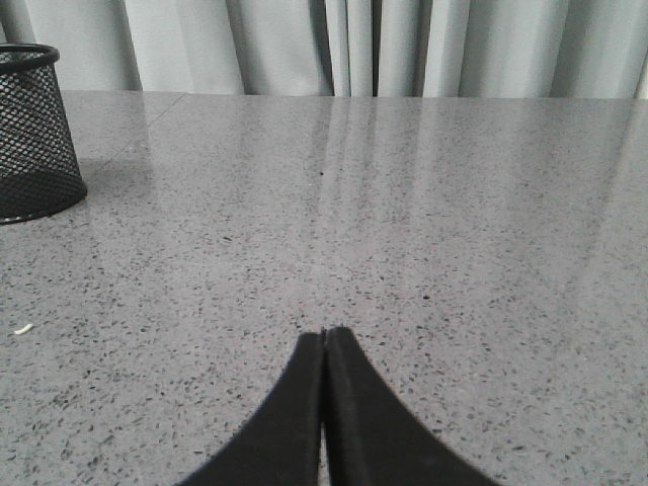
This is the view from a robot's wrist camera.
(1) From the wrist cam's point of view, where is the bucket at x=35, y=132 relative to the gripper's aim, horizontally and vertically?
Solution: left by 0.176 m and up by 0.021 m
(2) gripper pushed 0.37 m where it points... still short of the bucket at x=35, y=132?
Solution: no
